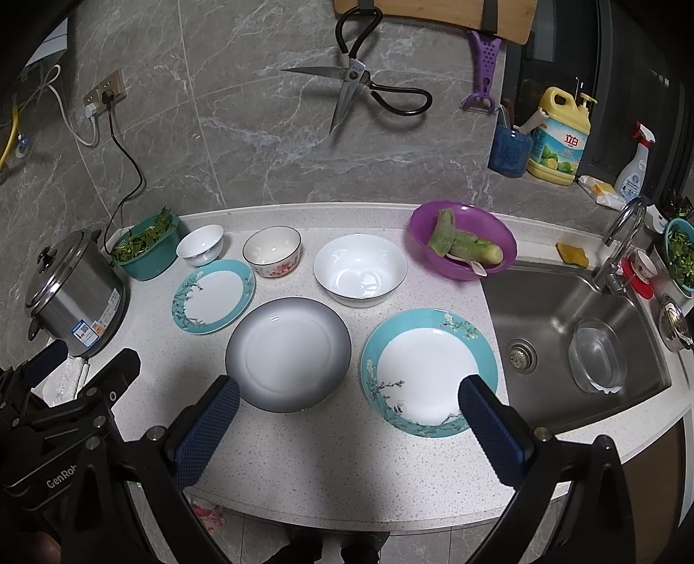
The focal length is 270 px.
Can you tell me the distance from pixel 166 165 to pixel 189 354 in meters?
0.431

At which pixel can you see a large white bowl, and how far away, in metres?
(359, 269), 0.484 metres

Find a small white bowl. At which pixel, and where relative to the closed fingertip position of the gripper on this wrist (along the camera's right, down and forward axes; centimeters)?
(200, 244), offset (-33.0, -15.5, 38.2)

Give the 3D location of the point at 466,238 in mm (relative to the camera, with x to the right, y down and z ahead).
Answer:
(235, -118, 477)

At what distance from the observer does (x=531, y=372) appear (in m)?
0.565

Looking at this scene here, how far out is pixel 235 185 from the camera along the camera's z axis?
1.642 ft

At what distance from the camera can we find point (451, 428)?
0.919ft

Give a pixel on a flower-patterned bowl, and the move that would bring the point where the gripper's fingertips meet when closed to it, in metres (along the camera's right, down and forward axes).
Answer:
(273,251), offset (-0.150, -0.128, 0.374)

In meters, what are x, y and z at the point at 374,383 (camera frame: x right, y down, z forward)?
(0.034, 0.111, 0.329)

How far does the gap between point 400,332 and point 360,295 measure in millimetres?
100

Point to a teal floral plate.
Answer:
(213,295)

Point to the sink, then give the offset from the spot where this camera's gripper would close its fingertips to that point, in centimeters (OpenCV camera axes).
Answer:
(572, 342), offset (68.4, 9.9, 44.9)

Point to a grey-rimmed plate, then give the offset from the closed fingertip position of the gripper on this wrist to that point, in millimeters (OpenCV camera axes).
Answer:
(288, 354), offset (-89, 47, 248)

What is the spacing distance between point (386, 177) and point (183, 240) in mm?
453

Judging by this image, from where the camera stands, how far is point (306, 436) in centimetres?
30.5

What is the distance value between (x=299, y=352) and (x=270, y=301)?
0.106m

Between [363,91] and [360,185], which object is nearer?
[363,91]

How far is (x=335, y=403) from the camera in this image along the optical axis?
1.092 ft

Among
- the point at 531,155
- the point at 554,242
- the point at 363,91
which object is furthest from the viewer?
the point at 554,242

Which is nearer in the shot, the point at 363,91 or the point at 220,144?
the point at 363,91

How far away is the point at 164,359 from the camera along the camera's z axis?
375 millimetres

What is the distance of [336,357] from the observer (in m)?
0.369

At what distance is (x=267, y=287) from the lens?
470 millimetres
